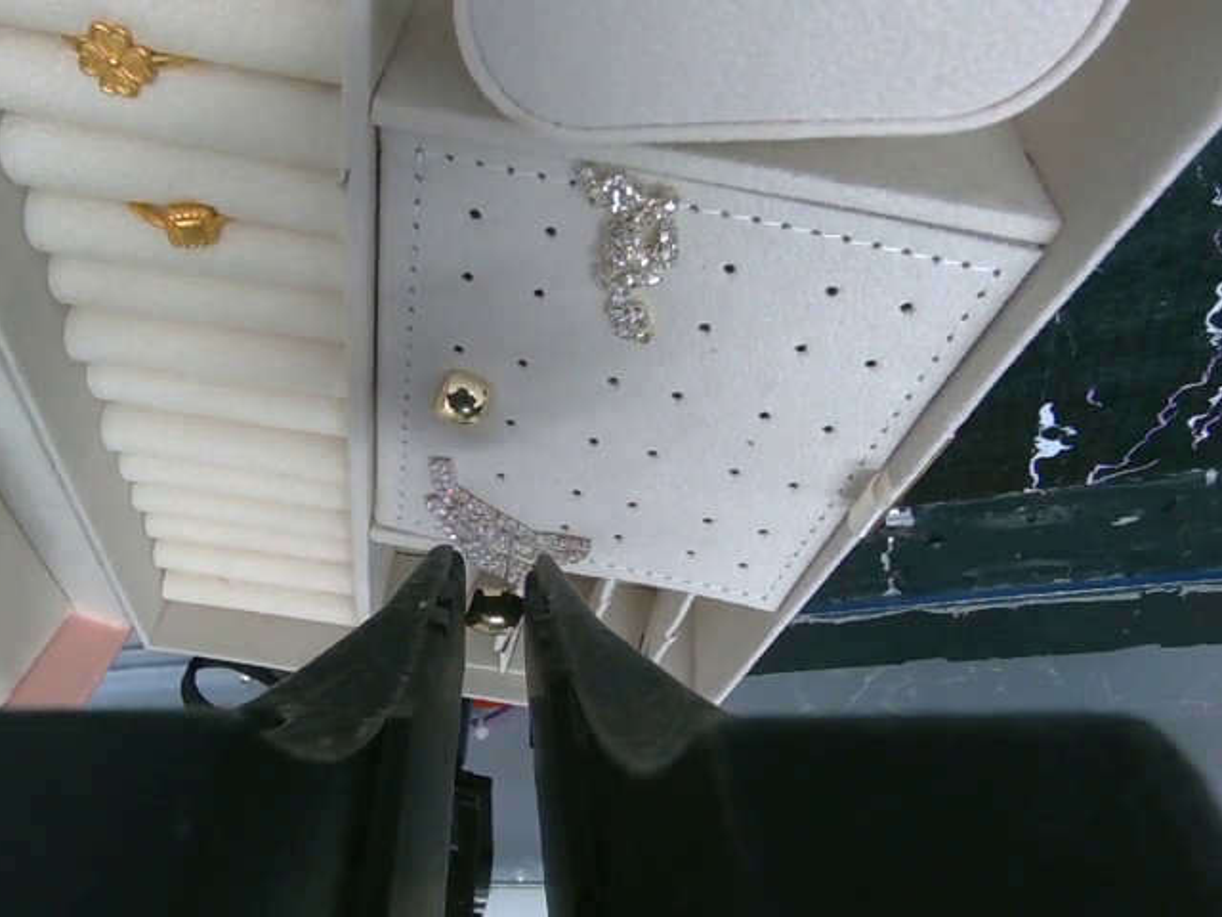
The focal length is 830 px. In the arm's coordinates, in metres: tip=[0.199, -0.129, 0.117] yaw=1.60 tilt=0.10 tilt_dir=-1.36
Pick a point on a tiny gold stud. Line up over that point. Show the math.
Tiny gold stud: pixel (466, 390)
Where the gripper would land: (506, 447)
Error right in the image ≈ -0.008 m
Error up in the image ≈ 0.016 m
Image right, in the arm's axes = (cos(yaw), sin(yaw)) = (cos(1.60), sin(1.60)) = (-0.029, 1.000)
Image up, in the arm's axes = (-sin(yaw), cos(yaw)) = (-1.000, -0.029)
Move = error right × image right + error up × image up = -0.008 × (-0.029, 1.000) + 0.016 × (-1.000, -0.029) = (-0.016, -0.008) m
Target = tip + move = (0.199, -0.129) + (-0.016, -0.008) = (0.183, -0.137) m
Distance to move = √((-0.016)² + (-0.008)²) = 0.018 m
Lined up before the move (within 0.02 m)? 0.018 < 0.02, so yes
